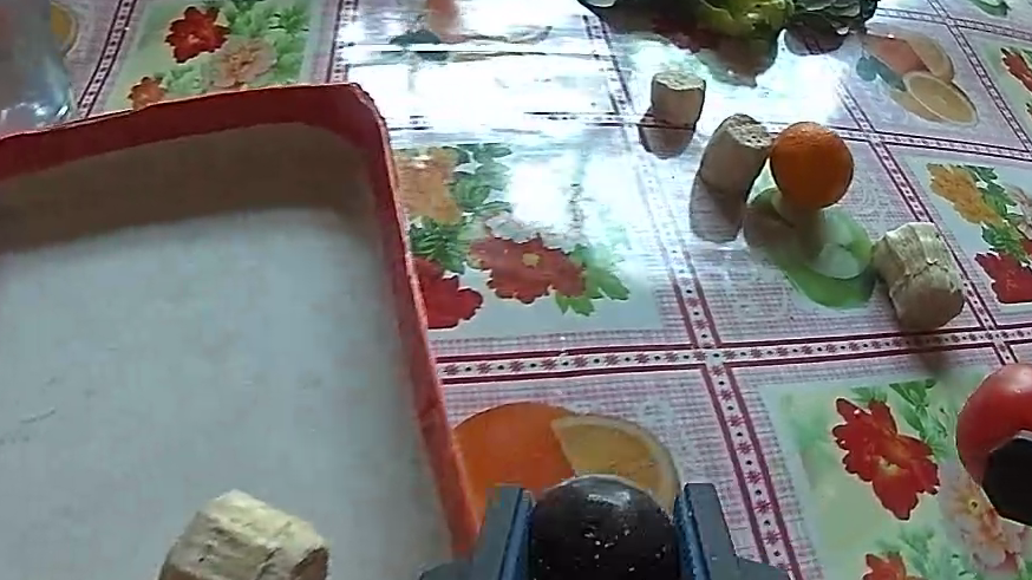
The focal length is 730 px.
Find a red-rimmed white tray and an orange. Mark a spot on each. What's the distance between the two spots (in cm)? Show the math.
Red-rimmed white tray: at (89, 328), depth ≈ 18.8 cm
Orange: at (810, 163), depth ≈ 26.3 cm
Offset in the image plane ≈ 24.8 cm
Depth offset = 26.3 - 18.8 = 7.5 cm
Total distance = √(offset in the image plane² + depth offset²) = √(24.8² + 7.5²) = 25.9 cm
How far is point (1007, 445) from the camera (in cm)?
12.9
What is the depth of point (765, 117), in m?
0.321
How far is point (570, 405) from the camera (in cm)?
20.5
